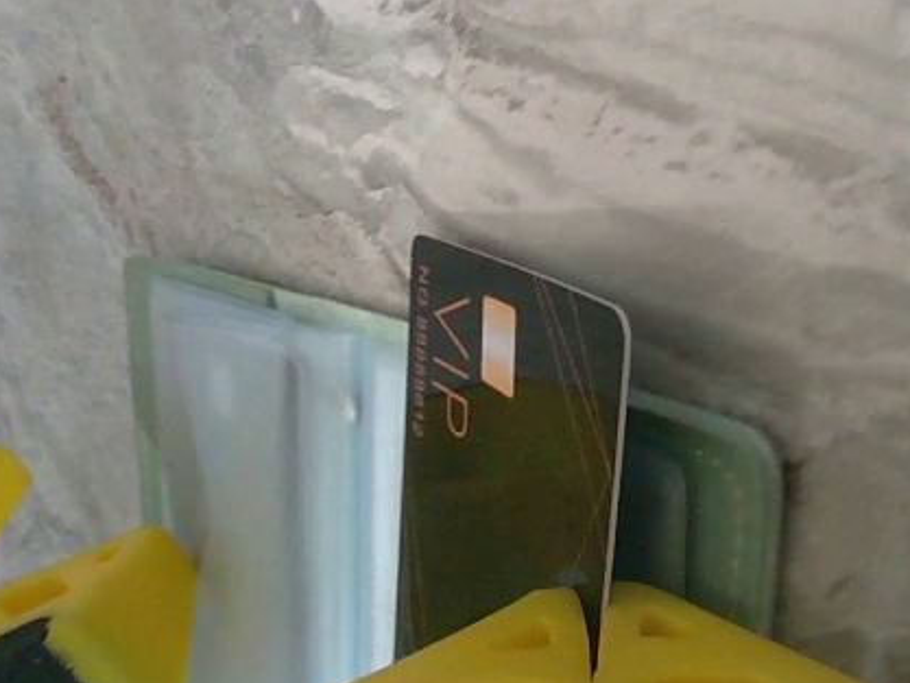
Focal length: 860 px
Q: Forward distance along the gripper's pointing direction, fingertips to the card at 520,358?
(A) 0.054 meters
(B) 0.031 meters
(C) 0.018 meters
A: C
